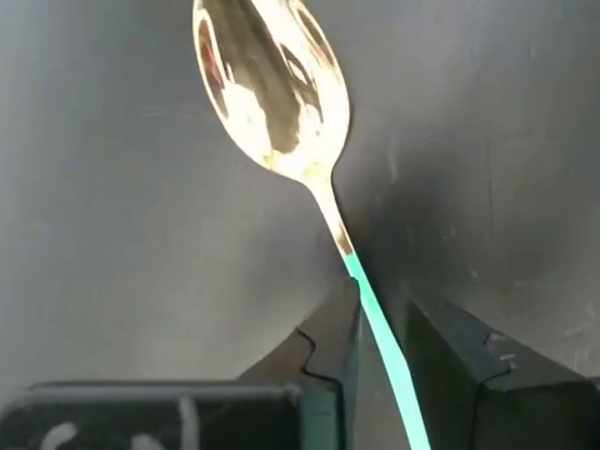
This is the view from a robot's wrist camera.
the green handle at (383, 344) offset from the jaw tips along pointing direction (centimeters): 3
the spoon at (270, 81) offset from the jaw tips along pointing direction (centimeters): 5
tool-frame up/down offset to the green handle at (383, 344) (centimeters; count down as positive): 4
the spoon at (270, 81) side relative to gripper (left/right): left
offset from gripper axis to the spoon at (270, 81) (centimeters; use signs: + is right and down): [-4, -6]
